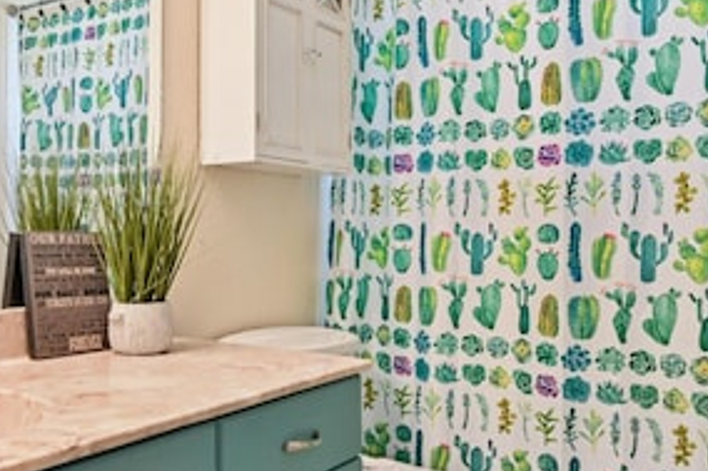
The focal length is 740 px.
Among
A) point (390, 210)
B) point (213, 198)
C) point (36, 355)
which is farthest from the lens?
point (390, 210)

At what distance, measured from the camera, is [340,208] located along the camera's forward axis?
239 cm

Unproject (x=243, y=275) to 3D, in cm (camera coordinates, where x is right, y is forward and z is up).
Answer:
(-32, 208, -11)

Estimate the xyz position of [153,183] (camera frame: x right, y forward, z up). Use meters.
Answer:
(-0.46, 1.63, 0.12)

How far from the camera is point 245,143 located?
1.84 metres

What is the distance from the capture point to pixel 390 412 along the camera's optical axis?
91.0 inches

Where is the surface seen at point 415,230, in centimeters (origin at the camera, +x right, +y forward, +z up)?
(16, 226, 2)

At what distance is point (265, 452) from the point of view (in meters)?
1.24

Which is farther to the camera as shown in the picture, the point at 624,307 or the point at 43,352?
the point at 624,307

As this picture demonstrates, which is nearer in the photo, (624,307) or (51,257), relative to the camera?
(51,257)

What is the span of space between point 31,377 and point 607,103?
5.11ft

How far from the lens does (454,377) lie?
2220 millimetres

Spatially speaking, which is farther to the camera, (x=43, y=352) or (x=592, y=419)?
(x=592, y=419)

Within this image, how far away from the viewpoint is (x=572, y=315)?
210 centimetres

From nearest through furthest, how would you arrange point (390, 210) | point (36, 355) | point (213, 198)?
point (36, 355)
point (213, 198)
point (390, 210)

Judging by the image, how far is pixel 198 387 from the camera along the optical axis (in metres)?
1.22

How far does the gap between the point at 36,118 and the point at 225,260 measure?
71cm

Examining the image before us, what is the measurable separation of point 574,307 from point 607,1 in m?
0.79

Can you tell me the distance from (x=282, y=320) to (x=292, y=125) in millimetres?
620

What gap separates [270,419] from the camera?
49.5 inches

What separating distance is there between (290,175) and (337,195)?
0.19 metres

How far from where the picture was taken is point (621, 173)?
205 centimetres

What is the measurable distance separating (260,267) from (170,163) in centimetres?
50
